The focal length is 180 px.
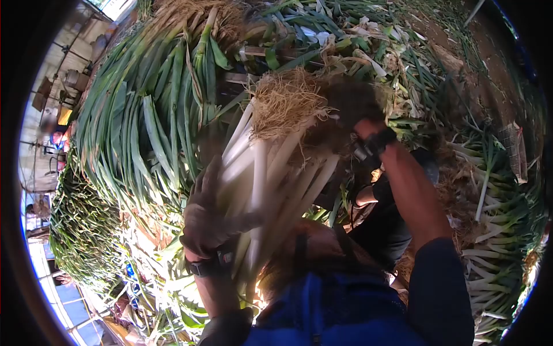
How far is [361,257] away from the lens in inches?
14.82

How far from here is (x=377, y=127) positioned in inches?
9.97

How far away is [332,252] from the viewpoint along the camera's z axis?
38.6cm

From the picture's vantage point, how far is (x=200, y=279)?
0.239m

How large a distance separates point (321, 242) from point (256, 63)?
32.40 inches

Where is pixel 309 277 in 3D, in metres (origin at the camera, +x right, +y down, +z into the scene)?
(0.034, 0.162, 0.245)

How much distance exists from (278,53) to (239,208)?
618 mm

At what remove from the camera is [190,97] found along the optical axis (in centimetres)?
47.7

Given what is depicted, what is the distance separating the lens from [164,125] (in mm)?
453

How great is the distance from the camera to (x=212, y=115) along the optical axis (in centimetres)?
55.6

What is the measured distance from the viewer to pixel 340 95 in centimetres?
26.9

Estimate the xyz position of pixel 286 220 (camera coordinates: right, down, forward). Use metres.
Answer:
(-0.004, 0.088, 0.341)

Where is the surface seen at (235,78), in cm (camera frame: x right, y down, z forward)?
(-20.6, -37.4, 58.8)

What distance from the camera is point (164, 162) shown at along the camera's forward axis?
1.509ft

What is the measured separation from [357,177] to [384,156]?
49.6 cm
